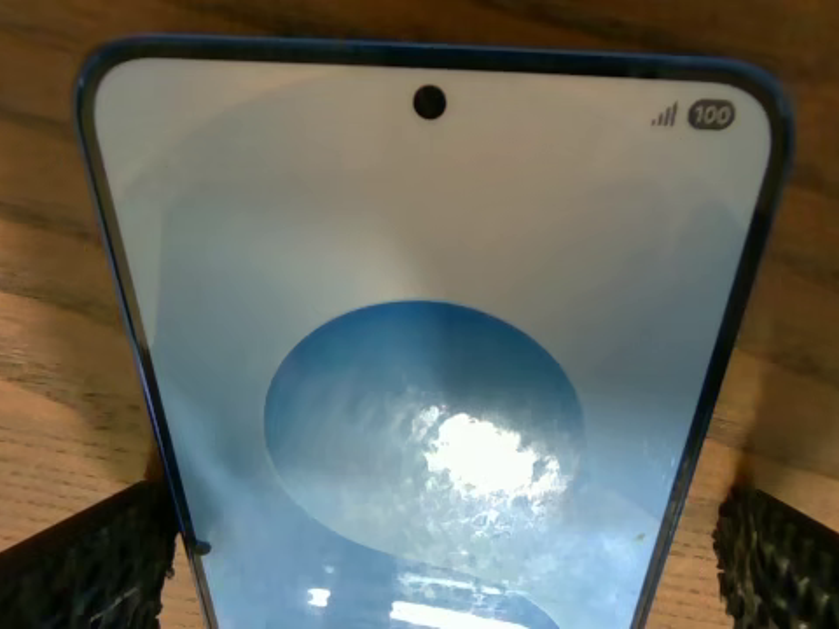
How close are the fingertips to the phone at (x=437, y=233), distance-wise? Roughly is fine.
5 cm.
